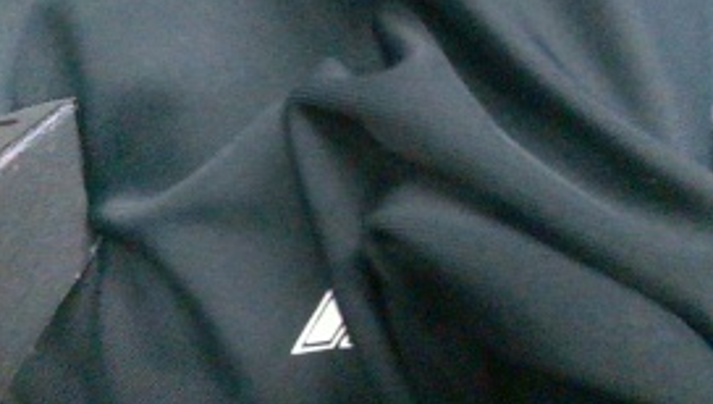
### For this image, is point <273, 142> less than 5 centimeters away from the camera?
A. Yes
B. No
B

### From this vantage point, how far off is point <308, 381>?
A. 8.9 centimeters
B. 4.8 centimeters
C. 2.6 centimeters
A

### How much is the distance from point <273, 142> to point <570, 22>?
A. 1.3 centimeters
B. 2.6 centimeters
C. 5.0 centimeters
C

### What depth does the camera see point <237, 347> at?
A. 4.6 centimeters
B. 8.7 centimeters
B

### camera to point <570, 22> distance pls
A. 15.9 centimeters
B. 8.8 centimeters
B

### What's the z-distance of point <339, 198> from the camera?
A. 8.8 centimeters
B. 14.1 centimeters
A

